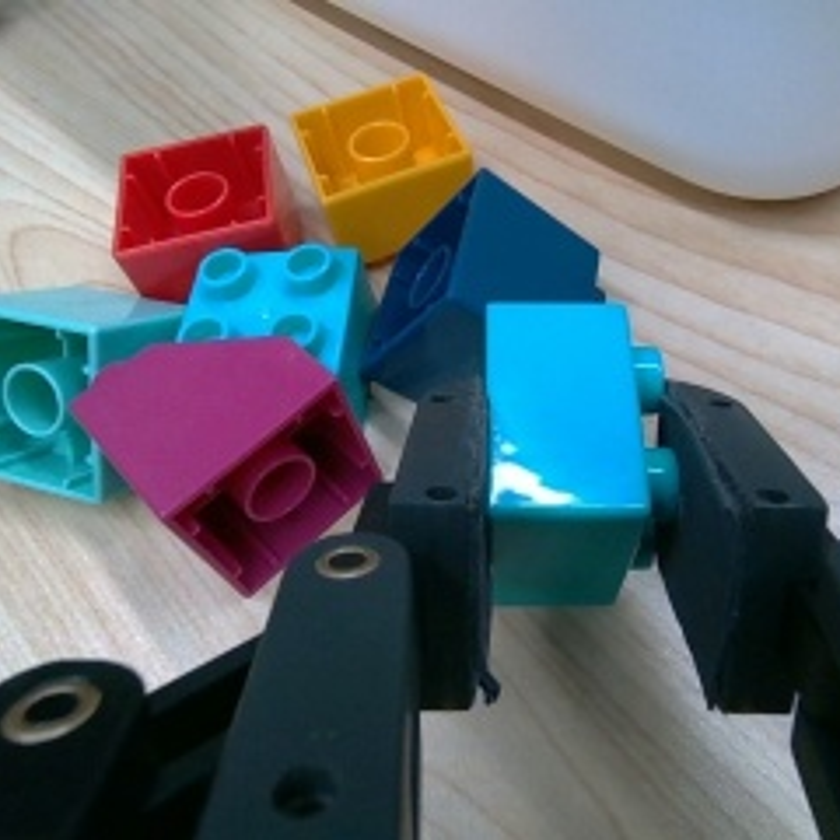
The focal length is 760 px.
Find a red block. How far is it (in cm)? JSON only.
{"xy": [201, 187], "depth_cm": 15.8}
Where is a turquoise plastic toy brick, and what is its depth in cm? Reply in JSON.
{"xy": [295, 295], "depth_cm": 14.0}
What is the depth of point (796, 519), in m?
0.073
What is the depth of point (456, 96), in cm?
19.9
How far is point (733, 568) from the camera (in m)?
0.075
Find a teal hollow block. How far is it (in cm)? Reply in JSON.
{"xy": [582, 484], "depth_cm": 8.9}
